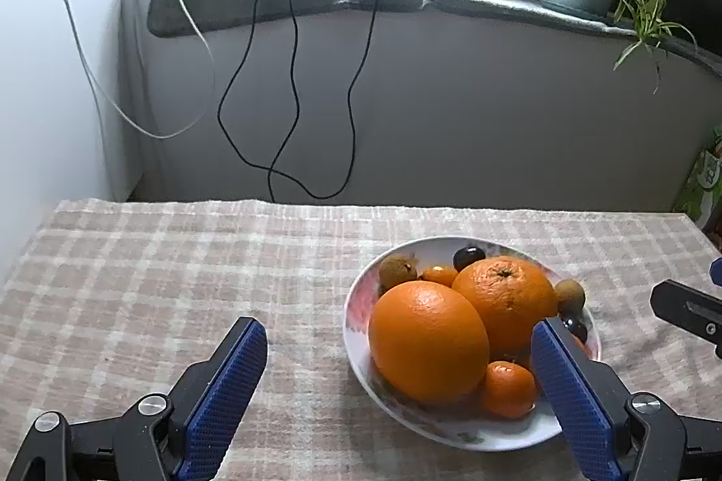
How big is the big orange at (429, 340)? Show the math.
Actual size: about 6.0 cm
Endpoints: (388, 381), (468, 302)
Size in pixels = sqrt((468 - 388)^2 + (381 - 302)^2) = 112 px
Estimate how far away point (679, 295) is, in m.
0.149
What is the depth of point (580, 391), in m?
0.076
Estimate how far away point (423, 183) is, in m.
0.727
